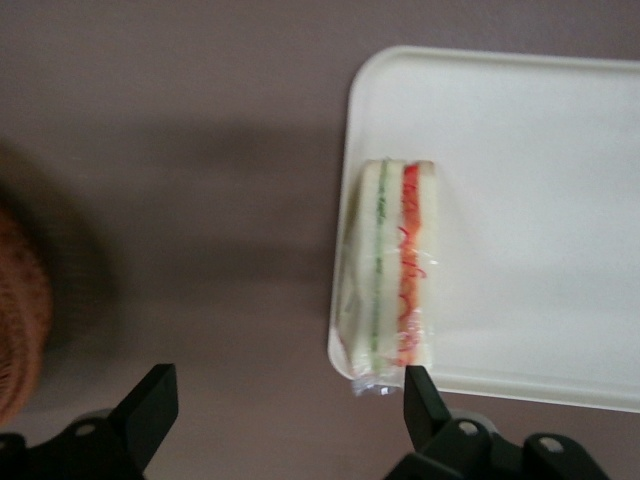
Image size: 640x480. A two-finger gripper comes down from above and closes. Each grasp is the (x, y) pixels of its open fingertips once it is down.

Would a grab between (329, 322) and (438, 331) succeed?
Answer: Yes

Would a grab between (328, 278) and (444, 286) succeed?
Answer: Yes

